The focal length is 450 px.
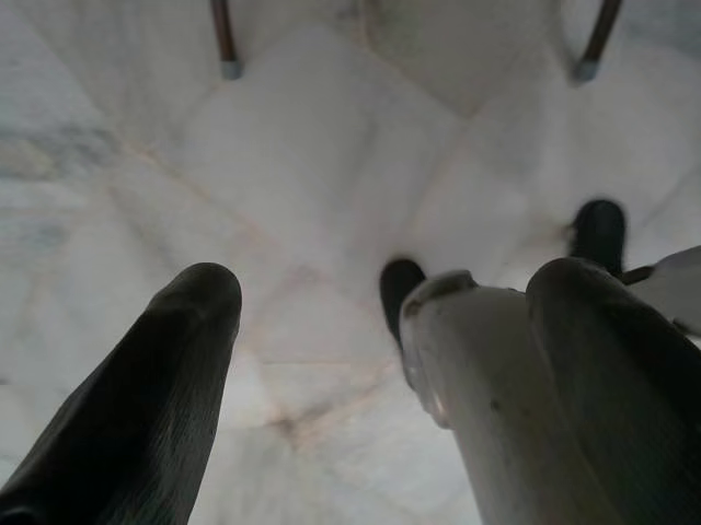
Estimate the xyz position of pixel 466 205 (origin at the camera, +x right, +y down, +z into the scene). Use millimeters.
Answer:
(144, -72, 574)

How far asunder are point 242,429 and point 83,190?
39.2 centimetres

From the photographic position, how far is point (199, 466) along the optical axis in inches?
3.03

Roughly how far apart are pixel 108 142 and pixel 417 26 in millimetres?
429

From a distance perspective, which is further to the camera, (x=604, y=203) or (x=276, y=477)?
(x=276, y=477)

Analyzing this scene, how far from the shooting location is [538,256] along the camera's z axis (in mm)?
576

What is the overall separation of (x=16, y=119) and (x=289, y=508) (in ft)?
2.13

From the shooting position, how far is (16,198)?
60.4 centimetres

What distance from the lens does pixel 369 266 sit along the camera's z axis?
1.926 ft

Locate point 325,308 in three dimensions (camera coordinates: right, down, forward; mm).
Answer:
(-38, 65, 596)

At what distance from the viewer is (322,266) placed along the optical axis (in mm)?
591

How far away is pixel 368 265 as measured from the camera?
587 mm

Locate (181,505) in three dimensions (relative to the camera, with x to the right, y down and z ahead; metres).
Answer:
(-0.027, 0.039, 0.070)

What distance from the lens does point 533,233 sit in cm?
57.4

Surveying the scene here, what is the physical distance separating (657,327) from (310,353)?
554 millimetres

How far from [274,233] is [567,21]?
1.497 feet

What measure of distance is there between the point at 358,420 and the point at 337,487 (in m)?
0.10

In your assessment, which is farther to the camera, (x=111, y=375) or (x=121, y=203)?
(x=121, y=203)

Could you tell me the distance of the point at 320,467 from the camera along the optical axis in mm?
618

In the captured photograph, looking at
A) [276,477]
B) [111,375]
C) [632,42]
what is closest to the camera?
[111,375]

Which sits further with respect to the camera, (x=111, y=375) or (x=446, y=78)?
(x=446, y=78)

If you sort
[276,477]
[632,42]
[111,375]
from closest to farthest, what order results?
1. [111,375]
2. [632,42]
3. [276,477]

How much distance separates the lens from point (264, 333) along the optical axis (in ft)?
1.98
